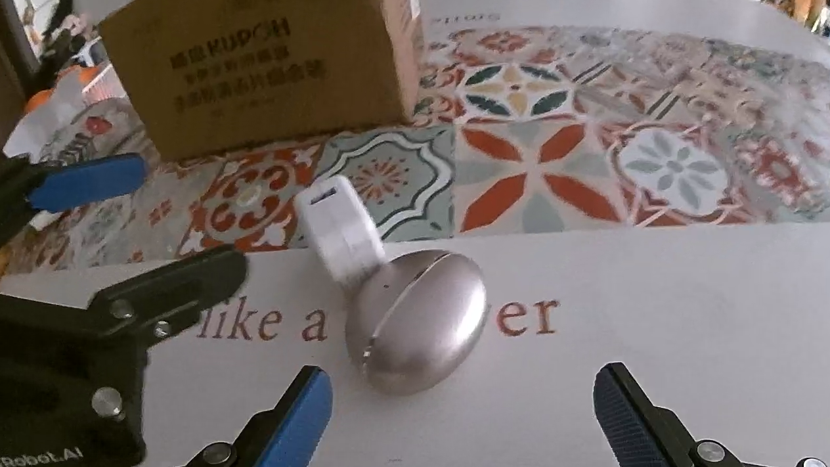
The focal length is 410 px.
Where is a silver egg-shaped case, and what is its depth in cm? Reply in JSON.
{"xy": [417, 320], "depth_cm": 14.2}
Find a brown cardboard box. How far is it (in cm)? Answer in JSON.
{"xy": [272, 33], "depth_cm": 20.3}
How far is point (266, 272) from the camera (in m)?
0.20
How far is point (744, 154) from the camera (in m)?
0.22
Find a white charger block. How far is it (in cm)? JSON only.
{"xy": [341, 228], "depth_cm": 15.1}
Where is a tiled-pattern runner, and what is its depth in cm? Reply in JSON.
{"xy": [653, 138], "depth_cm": 23.8}
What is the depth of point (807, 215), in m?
0.19
